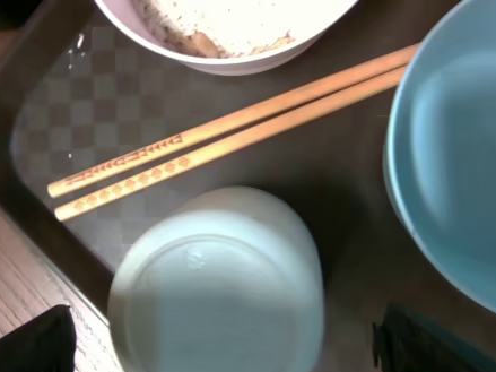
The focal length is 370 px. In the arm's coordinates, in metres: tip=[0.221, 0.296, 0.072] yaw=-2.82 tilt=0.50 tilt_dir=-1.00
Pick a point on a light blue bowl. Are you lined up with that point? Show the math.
Light blue bowl: at (486, 147)
Where the gripper would land: (219, 336)
Gap right in the image: about 0.108 m
Gap up in the image: about 0.063 m
Image right, in the arm's axes = (cos(yaw), sin(yaw)) = (cos(-2.82), sin(-2.82)) = (-0.949, -0.316)
Image up, in the arm's axes = (-sin(yaw), cos(yaw)) = (0.316, -0.949)
Move = gap right * image right + gap up * image up = 0.108 * (-0.949, -0.316) + 0.063 * (0.316, -0.949) = (-0.083, -0.094) m
Target = tip + move = (0.221, 0.296) + (-0.083, -0.094) = (0.138, 0.202) m
Distance to move = sqrt((-0.083)^2 + (-0.094)^2) = 0.125 m
Lined up (within 0.02 m)? 0.125 >= 0.02, so no
